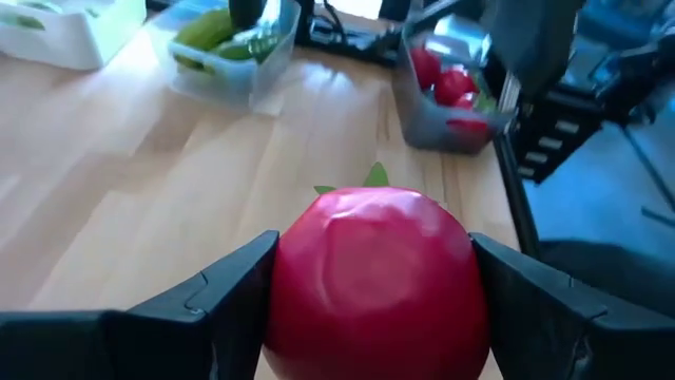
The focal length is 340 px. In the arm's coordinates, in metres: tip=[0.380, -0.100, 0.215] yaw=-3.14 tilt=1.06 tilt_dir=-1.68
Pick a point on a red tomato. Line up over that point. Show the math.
Red tomato: pixel (378, 312)
Going straight down, the gripper lands at: (372, 253)
Offset right in the image ≈ -0.006 m
Offset up in the image ≈ -0.028 m
Image right, in the arm's axes = (cos(yaw), sin(yaw)) = (cos(-3.14), sin(-3.14)) = (-1.000, -0.002)
Image up, in the arm's axes = (-sin(yaw), cos(yaw)) = (0.002, -1.000)
Move = offset right × image right + offset up × image up = -0.006 × (-1.000, -0.002) + (-0.028) × (0.002, -1.000) = (0.006, 0.028) m
Target = tip + move = (0.380, -0.100) + (0.006, 0.028) = (0.386, -0.072) m
Length of the move = √(0.006² + 0.028²) = 0.029 m
Already lined up (within 0.02 m)? 0.029 ≥ 0.02, so no
